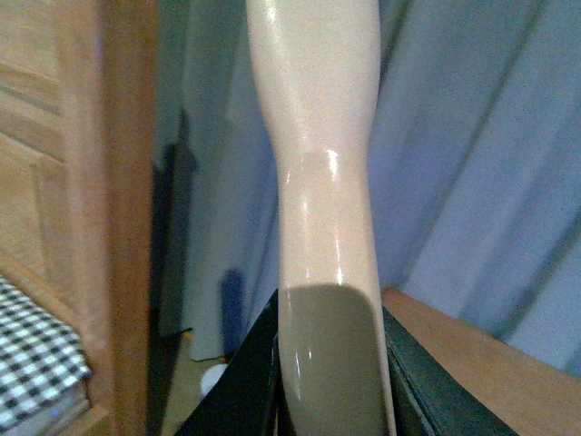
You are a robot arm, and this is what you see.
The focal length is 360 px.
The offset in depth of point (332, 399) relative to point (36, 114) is -0.33 meters.
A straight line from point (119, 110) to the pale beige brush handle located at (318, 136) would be 0.32 meters long.
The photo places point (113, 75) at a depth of 0.32 meters.
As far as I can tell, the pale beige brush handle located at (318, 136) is 0.09 meters from the camera.
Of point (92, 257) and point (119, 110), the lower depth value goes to point (119, 110).
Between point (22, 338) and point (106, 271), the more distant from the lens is point (22, 338).
